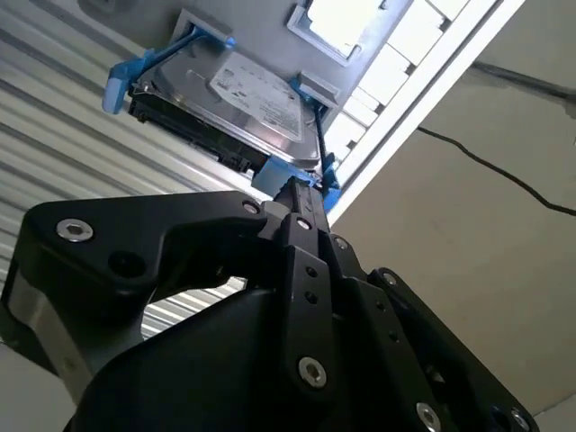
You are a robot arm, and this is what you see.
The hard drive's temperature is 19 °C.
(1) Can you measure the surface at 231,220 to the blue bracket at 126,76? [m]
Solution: 0.09 m
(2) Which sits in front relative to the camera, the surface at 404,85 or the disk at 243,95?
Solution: the disk at 243,95
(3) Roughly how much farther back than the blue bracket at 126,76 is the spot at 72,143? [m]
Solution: 0.19 m
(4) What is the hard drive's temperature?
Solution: The hard drive's temperature is 19 °C.
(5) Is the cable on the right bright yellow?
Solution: No, the cable on the right is black.
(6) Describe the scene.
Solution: A black robotic gripper with silver bolts reaches toward a hard drive held by blue clips. Ridged pale metal lies to the left, and a plain beige surface with a dark cable is on the right. Bright light shows through the gaps of a white frame.
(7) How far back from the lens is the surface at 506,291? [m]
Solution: 1.70 m
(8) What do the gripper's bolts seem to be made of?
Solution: Shiny metal
